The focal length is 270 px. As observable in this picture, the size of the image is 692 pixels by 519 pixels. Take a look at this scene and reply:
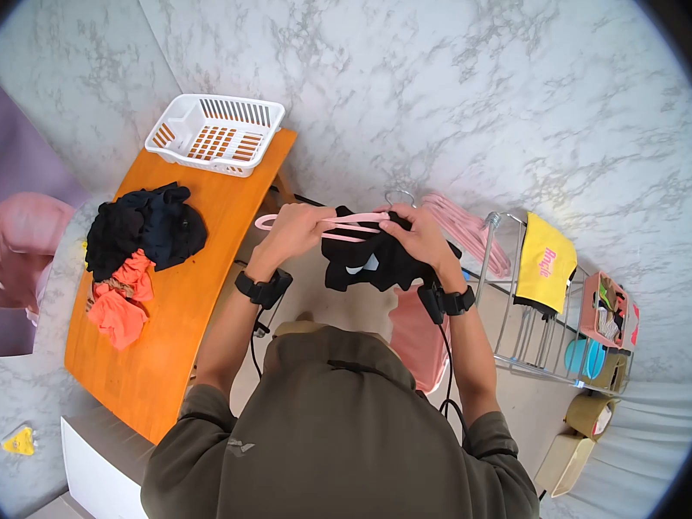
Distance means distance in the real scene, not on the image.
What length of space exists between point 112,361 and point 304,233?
2.619 ft

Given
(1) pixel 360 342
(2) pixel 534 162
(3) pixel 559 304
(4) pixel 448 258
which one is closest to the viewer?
(4) pixel 448 258

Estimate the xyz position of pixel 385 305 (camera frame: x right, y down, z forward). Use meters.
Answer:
(0.228, 0.258, 1.495)

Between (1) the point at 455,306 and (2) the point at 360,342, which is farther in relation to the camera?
(2) the point at 360,342

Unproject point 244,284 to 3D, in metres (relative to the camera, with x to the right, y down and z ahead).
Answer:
(-0.148, 0.035, 0.369)

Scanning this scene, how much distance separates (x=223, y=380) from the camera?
13.77 inches

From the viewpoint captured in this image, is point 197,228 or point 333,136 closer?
point 197,228

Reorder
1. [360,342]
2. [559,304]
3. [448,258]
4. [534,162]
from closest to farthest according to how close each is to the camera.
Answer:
1. [448,258]
2. [360,342]
3. [534,162]
4. [559,304]

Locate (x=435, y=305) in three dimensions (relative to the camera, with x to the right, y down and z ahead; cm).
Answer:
(14.8, 7.4, 41.7)

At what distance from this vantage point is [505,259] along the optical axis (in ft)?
2.75

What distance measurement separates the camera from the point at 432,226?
0.38 m

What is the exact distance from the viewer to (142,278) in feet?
2.10

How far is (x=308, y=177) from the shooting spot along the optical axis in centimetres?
123.0

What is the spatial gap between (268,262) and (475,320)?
0.33 m

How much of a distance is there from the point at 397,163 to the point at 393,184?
124mm

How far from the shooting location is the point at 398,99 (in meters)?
0.63

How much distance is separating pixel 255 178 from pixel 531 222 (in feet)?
2.95

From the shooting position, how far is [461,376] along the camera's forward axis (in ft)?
1.24

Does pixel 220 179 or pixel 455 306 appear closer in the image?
pixel 455 306

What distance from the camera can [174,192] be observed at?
1.971 ft

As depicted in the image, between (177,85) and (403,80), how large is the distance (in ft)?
2.81

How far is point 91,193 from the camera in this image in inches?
21.62

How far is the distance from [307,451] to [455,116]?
76.9cm
